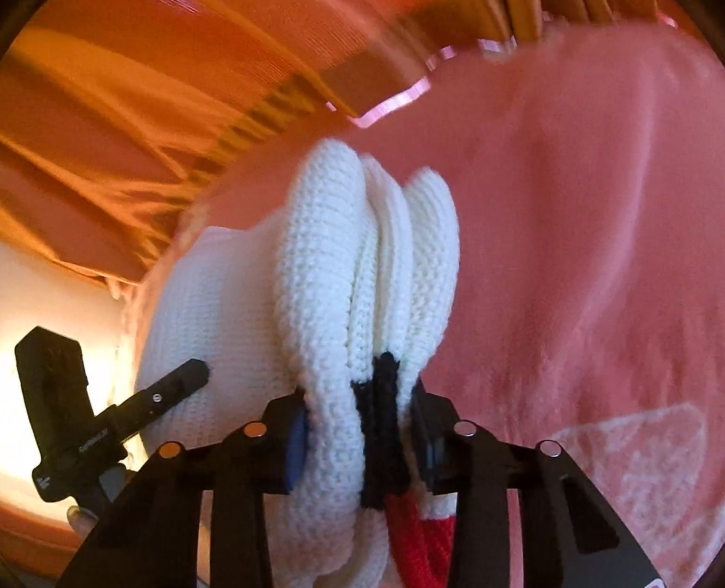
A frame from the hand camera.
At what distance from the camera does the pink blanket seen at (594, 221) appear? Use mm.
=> Approximately 119 mm
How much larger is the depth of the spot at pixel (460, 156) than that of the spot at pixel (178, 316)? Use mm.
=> Approximately 38 mm
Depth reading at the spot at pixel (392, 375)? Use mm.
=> Approximately 97 mm
